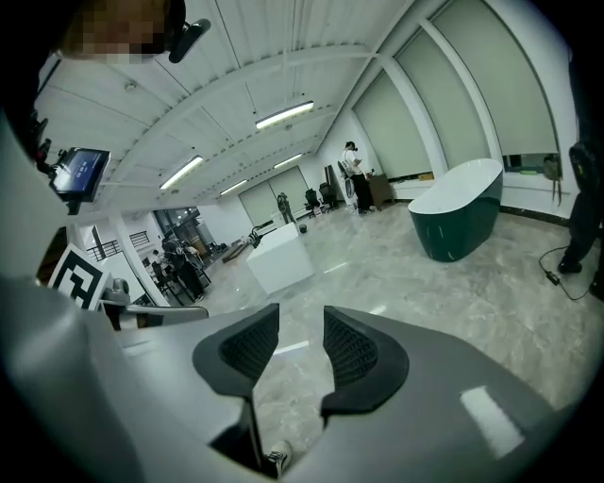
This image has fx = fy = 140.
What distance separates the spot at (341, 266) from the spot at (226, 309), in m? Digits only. 1.75
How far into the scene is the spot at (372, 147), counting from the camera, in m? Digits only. 2.91
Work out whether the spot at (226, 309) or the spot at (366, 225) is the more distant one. spot at (366, 225)
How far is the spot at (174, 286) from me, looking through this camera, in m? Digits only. 3.05
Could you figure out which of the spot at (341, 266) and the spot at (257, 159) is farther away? spot at (257, 159)
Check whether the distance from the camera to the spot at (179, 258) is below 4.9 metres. yes
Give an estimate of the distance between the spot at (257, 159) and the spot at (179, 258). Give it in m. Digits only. 3.82
